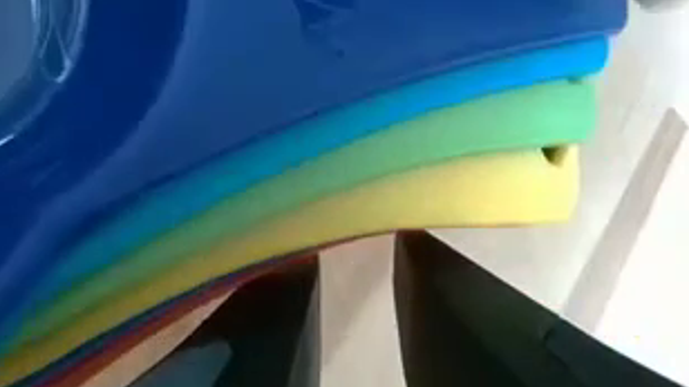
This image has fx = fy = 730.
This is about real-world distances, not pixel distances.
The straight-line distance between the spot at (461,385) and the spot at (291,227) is 2.7 cm.
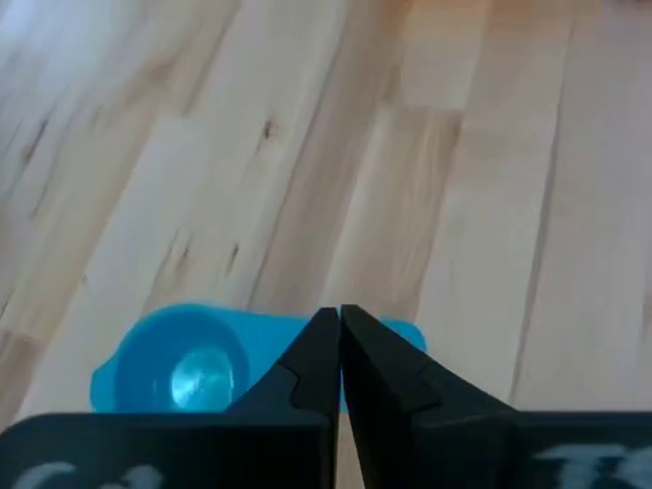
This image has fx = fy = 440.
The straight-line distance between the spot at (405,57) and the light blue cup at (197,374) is 21.7 cm.
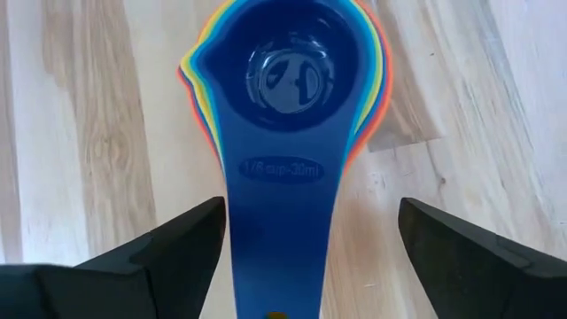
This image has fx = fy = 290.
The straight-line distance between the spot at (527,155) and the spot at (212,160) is 17.6 cm.
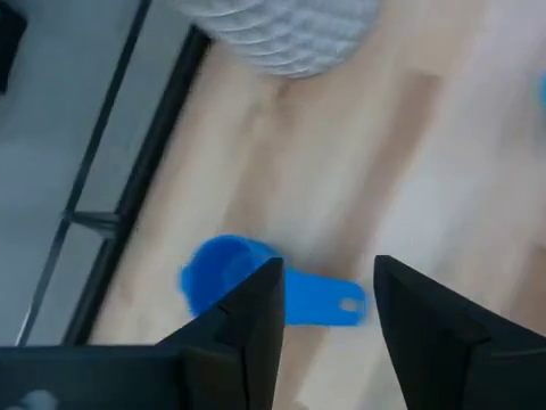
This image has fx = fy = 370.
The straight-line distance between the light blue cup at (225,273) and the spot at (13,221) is 238.7 cm.
